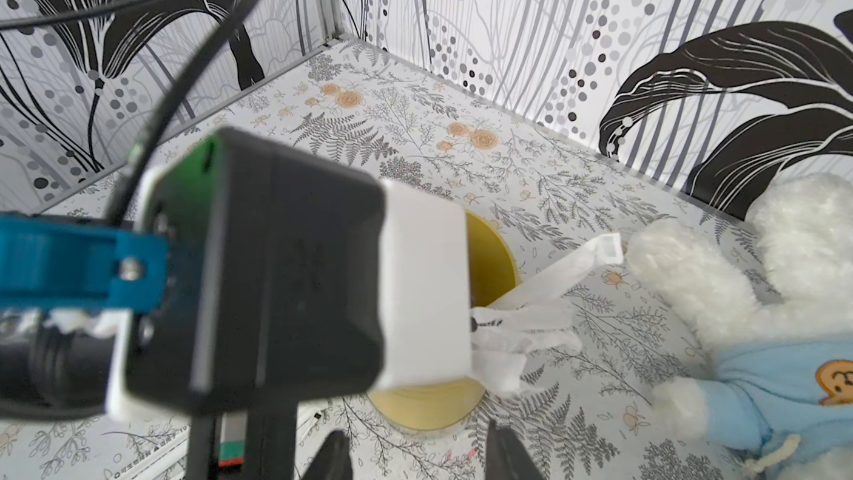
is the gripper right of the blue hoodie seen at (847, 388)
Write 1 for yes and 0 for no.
0

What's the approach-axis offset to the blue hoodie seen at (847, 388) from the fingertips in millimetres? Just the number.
136

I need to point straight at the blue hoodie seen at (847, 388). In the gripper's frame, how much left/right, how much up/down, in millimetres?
285 right, then 129 down

